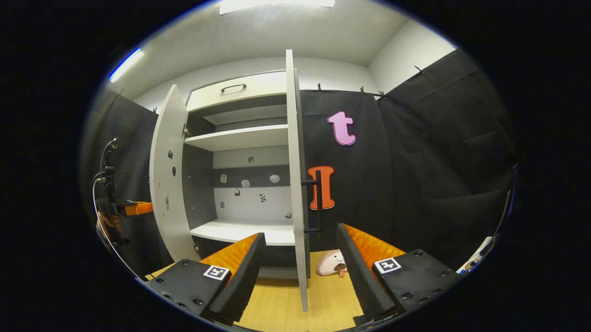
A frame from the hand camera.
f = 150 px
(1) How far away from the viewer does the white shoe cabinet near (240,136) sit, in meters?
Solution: 0.382 meters
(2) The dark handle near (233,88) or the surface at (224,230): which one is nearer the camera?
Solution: The dark handle near (233,88)
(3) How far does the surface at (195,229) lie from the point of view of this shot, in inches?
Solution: 14.9 inches
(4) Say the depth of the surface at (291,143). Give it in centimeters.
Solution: 16.4 centimeters
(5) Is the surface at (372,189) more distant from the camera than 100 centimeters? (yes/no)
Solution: No
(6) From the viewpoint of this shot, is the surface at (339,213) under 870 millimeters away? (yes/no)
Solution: Yes
